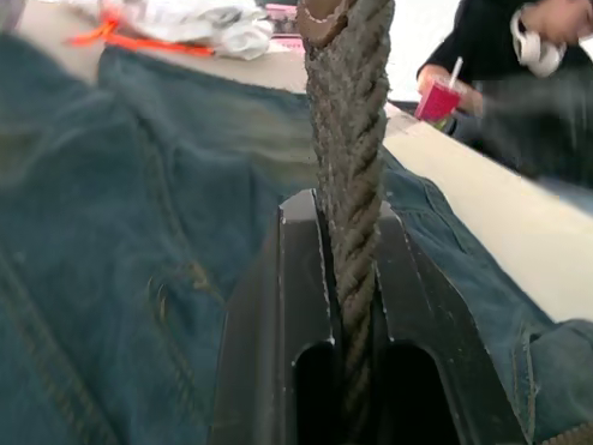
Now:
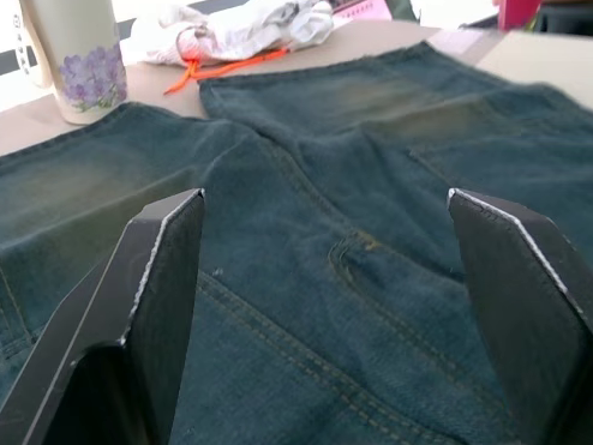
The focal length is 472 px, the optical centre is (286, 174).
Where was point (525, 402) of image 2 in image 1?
on the gripper
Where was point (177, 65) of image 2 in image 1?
[91, 18]
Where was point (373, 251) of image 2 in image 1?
[200, 290]
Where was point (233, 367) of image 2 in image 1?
out of view
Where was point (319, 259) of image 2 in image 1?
[139, 280]
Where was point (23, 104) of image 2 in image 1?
out of view
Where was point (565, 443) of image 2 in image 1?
on the gripper
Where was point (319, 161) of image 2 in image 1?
[189, 175]
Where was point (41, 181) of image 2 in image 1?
out of view
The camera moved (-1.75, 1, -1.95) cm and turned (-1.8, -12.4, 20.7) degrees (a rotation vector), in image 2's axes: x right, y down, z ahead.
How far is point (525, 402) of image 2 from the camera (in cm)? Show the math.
Match in image 1: it moves with the camera, so can't triangulate
Depth by eye: about 6.9 cm
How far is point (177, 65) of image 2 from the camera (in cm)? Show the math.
Match in image 1: (91, 18)
Lens distortion: small
Corrected for the turn = (91, 18) rotated by (1.8, 12.4, -20.7) degrees = (158, 70)
Shift in x = 158 - 177 = -19 px
Pixels from centre = 158 - 286 = -128 px
Depth = (focal length * move right - pixels from centre * move ahead) / shift = (472 * (-1.75) - (-128) * (-1.95)) / (-19) = (-826 - 249.6) / (-19) = -1075.6 / (-19) = 56.6 cm
